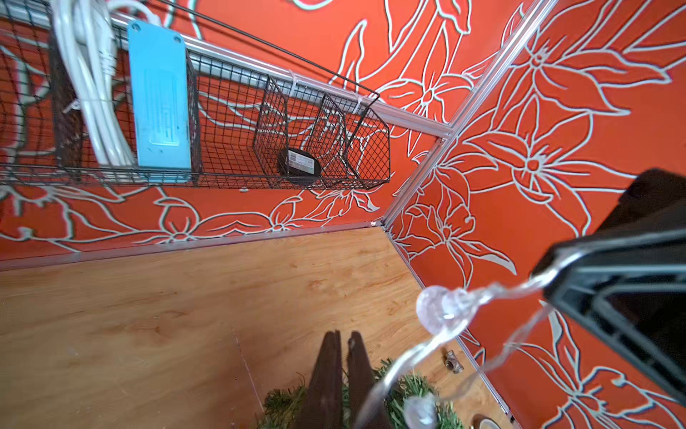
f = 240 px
Prompt: does the point at <517, 97> exceed 20 in in distance from the camera
Answer yes or no.
Response: Yes.

Prompt: What's the z-distance of the point at <613, 391> from the camera?
Response: 20.8 in.

Prompt: What's the camera depth reading for the point at <593, 91>?
Response: 21.0 in.

Prompt: What's the distance from my viewpoint to the point at <542, 142>?
Response: 23.9 in.

